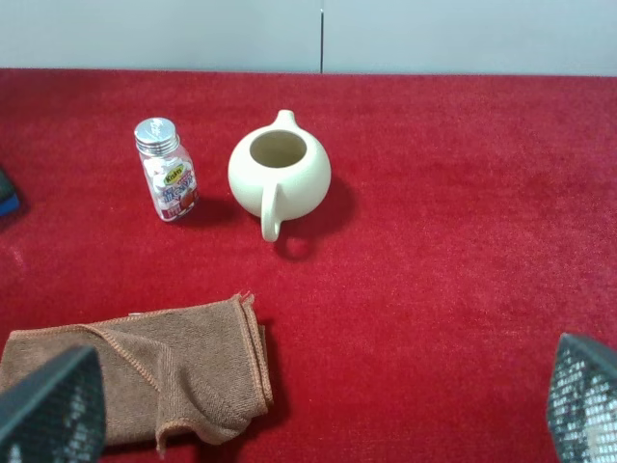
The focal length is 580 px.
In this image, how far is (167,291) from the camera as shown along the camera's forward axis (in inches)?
18.15

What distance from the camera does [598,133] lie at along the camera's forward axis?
59.2cm

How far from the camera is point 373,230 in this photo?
505 mm

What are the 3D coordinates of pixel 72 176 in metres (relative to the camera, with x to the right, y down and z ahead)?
(-0.219, -0.055, 0.549)

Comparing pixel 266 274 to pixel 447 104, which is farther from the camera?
pixel 447 104

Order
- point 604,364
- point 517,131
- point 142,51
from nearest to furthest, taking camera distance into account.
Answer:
point 604,364, point 517,131, point 142,51

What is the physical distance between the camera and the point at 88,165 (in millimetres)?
560

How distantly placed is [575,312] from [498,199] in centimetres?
12.6

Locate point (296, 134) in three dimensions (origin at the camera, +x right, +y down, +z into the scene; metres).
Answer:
(-0.008, -0.086, 0.495)

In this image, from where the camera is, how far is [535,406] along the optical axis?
39.8 centimetres

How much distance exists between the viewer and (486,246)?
49.2cm

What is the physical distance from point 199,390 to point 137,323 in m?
0.077

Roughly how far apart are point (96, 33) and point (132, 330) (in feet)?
1.315

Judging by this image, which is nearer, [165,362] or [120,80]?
[165,362]

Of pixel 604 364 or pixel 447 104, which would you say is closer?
pixel 604 364

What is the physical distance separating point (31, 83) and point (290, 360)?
17.82 inches

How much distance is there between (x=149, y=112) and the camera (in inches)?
24.19

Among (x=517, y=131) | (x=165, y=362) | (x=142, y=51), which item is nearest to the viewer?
(x=165, y=362)

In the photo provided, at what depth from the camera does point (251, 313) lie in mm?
422

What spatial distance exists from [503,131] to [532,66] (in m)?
0.146

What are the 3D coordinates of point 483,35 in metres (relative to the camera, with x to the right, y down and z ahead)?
(0.199, -0.225, 0.660)

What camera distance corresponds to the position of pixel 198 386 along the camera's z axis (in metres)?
0.377

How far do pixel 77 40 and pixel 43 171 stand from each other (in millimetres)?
198
